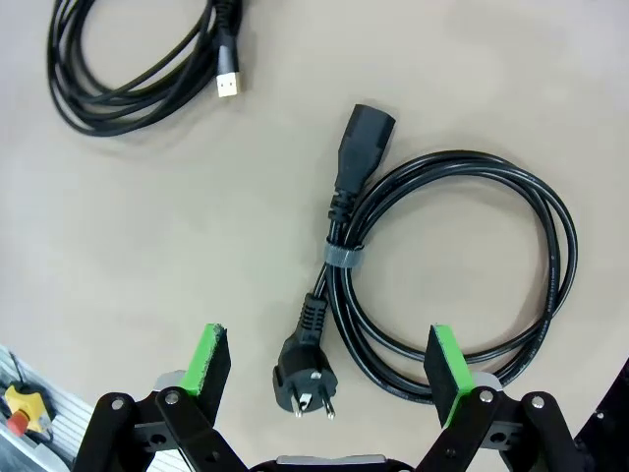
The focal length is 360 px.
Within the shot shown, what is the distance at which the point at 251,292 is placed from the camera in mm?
217

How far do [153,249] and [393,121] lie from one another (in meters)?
0.17

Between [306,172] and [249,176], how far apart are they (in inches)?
1.29

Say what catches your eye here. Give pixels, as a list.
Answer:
- power cord (453, 265)

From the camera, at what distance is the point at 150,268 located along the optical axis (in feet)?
0.72

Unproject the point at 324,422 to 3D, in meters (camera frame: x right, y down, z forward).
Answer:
(0.006, 0.129, 0.237)

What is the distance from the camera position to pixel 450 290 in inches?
7.98

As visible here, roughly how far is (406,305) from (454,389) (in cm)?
10.9

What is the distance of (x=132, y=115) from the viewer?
0.645 feet

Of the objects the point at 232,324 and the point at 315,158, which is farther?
the point at 232,324

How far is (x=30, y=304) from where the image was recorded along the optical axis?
24.8cm

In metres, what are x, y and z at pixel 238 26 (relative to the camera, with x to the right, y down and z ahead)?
(-0.045, -0.125, 0.176)

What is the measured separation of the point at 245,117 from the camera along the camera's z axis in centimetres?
19.1

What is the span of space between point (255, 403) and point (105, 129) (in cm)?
21.3

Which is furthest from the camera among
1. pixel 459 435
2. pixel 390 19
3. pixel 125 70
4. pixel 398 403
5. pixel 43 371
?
pixel 43 371

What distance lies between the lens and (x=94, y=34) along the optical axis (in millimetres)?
185

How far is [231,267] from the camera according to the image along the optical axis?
0.21 m

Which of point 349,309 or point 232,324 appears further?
point 232,324
